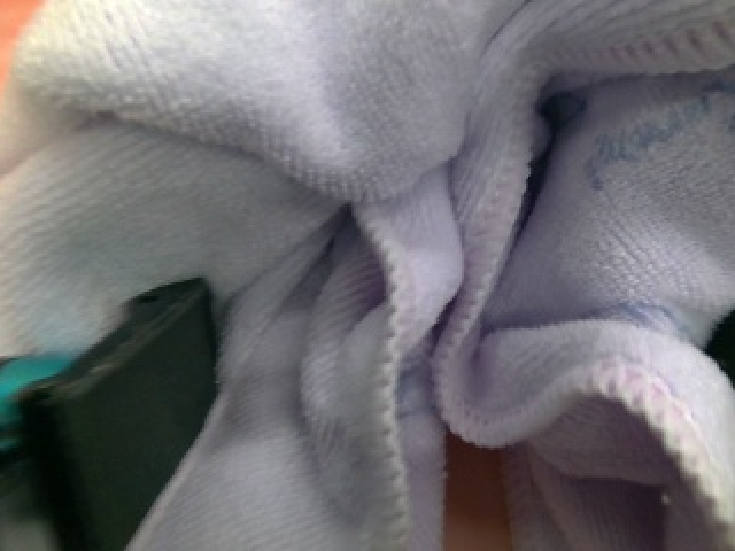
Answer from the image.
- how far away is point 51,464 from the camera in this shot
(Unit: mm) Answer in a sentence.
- The estimated depth of point 51,464 from the camera is 55 millimetres.
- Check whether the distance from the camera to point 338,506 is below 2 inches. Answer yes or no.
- No.
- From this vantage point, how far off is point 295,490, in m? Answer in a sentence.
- The depth of point 295,490 is 0.081 metres.
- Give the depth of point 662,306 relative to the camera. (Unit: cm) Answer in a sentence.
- The camera sees point 662,306 at a depth of 6.8 centimetres.
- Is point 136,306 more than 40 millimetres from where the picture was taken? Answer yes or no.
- Yes.
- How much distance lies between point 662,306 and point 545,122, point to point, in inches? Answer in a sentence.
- Taking depth into account, point 662,306 and point 545,122 are 1.3 inches apart.
